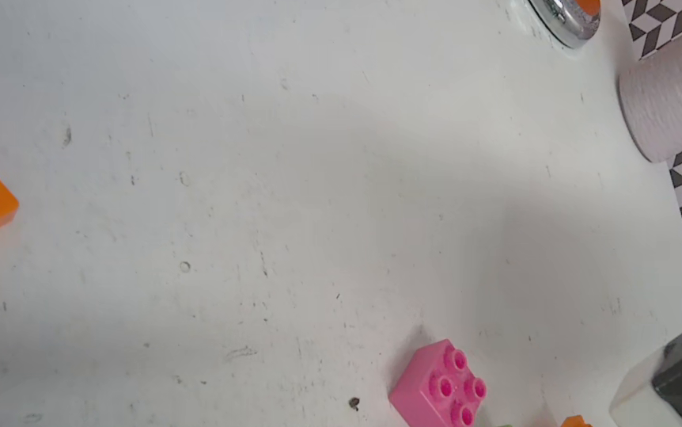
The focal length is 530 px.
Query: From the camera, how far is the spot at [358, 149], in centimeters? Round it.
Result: 26 cm
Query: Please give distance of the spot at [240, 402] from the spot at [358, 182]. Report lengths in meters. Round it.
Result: 0.12 m
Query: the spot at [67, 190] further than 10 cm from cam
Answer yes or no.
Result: Yes
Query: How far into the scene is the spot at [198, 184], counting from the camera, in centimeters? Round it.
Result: 20 cm
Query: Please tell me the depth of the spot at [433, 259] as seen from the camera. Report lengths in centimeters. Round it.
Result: 27 cm
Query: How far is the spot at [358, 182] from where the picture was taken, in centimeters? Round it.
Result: 25 cm
